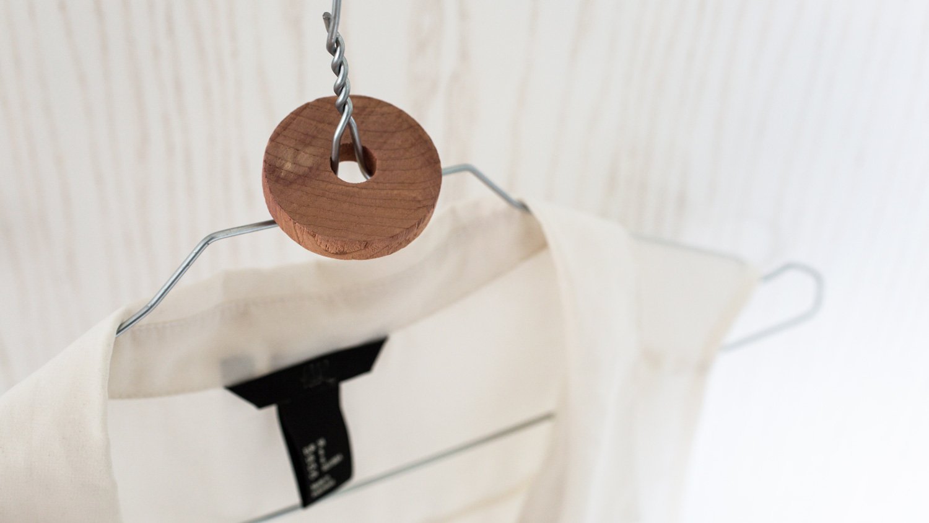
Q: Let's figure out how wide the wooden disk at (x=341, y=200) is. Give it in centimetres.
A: To fit around the wooden disk at (x=341, y=200), the fingers should spread 4.6 cm.
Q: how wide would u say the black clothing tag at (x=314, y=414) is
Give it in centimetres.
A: A grasp on the black clothing tag at (x=314, y=414) requires a jaw opening of about 5.3 cm.
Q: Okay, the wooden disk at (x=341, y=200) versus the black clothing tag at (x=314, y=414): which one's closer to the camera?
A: In the depth comparison of the wooden disk at (x=341, y=200) and the black clothing tag at (x=314, y=414), the closer one is the wooden disk.
